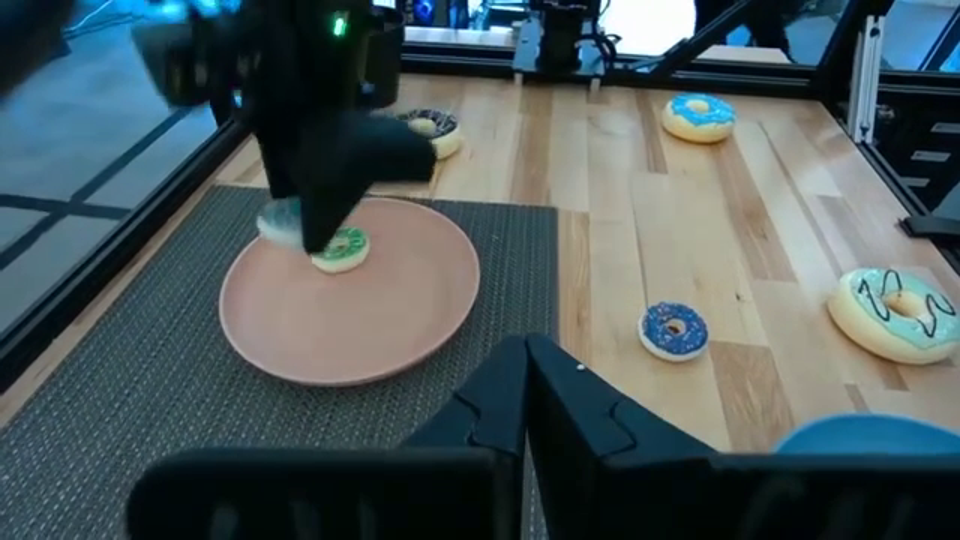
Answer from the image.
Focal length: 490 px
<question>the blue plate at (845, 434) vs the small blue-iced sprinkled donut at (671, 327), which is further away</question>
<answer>small blue-iced sprinkled donut</answer>
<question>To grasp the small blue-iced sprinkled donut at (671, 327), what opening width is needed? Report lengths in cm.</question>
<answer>5.0</answer>
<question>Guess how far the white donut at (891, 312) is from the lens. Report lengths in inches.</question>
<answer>13.9</answer>
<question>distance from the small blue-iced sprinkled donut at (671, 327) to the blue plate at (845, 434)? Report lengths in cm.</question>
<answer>12.0</answer>
